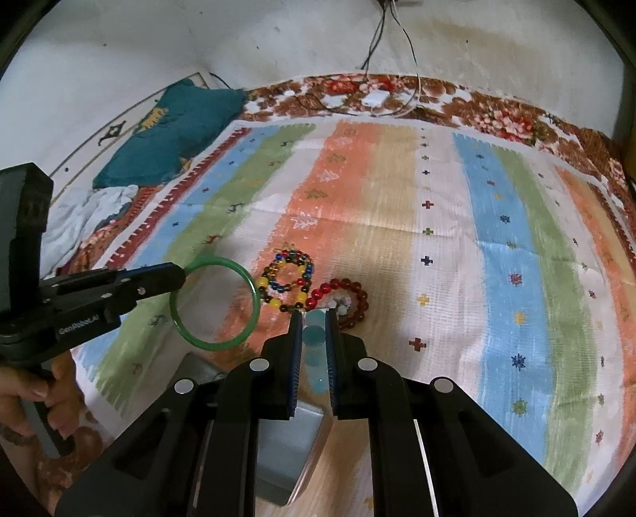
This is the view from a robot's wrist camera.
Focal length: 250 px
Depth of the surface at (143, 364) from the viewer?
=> roughly 25.1 cm
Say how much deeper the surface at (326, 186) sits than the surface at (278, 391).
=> roughly 37.1 cm
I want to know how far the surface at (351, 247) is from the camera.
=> roughly 33.9 cm
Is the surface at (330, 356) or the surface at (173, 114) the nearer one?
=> the surface at (330, 356)
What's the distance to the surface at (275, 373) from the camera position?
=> roughly 7.5 cm
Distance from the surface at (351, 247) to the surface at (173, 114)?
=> roughly 87.6 cm
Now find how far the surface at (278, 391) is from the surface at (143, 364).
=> roughly 31.0 cm
